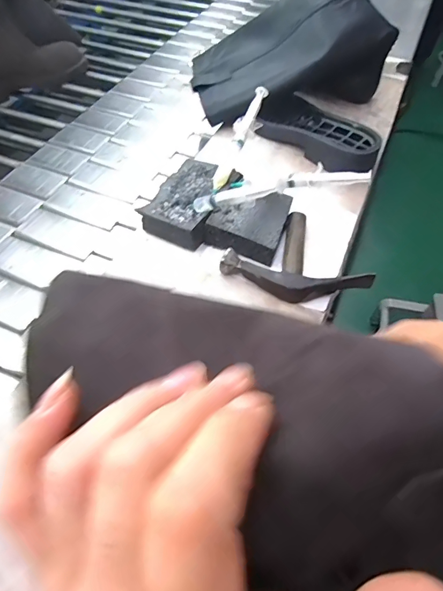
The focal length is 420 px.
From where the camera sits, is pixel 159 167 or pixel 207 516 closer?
pixel 207 516

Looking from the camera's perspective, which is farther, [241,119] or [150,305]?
[241,119]

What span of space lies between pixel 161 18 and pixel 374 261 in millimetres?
1086

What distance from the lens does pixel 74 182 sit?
672 millimetres

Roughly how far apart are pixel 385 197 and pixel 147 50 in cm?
108.0

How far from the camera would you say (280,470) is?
119 millimetres

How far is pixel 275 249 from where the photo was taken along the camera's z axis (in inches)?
18.71

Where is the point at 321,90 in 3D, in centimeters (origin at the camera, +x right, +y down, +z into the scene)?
(17.3, -35.5, 72.4)

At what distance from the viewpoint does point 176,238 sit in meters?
0.50

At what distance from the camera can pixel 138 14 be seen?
1119 millimetres

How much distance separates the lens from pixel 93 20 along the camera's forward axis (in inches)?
43.12

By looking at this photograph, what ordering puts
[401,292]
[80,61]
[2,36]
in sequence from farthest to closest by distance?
[401,292] > [80,61] > [2,36]

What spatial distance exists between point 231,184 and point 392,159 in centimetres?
153.4

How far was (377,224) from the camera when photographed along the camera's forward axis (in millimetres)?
1620

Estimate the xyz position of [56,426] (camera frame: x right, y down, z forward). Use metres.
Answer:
(-0.055, 0.043, 0.139)

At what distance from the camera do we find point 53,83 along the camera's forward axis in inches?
34.54

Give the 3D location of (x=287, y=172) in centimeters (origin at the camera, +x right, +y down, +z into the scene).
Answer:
(9.9, -18.5, 62.7)

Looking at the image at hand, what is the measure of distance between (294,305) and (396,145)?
5.496 feet

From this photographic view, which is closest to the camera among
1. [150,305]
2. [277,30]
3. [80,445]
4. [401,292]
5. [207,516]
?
[207,516]

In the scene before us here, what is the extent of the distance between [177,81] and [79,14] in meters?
0.47

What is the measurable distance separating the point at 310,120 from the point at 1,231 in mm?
494

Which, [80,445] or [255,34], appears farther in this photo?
[255,34]

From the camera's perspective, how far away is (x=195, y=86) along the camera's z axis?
0.69 metres
